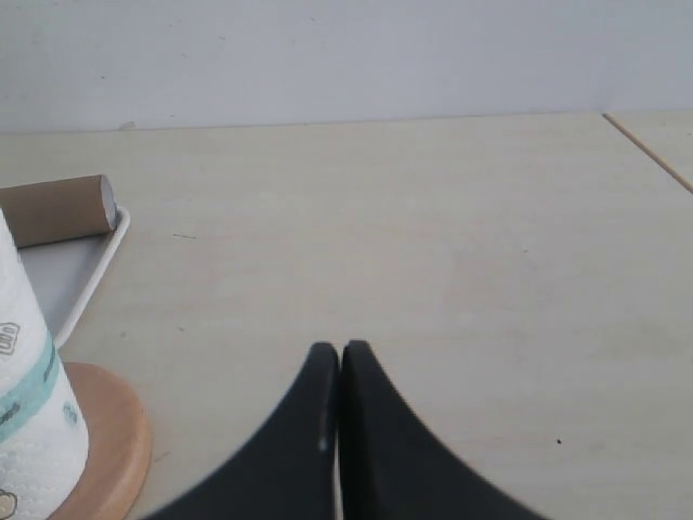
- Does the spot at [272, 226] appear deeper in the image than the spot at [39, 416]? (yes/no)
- yes
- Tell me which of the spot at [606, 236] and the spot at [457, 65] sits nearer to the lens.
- Pretty sure it's the spot at [606, 236].
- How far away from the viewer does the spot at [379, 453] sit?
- That's 7.4 centimetres.
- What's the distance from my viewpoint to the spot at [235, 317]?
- The depth is 37.7 centimetres.
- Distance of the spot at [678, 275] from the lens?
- Its depth is about 40.5 centimetres.
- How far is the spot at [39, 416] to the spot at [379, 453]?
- approx 19.5 centimetres
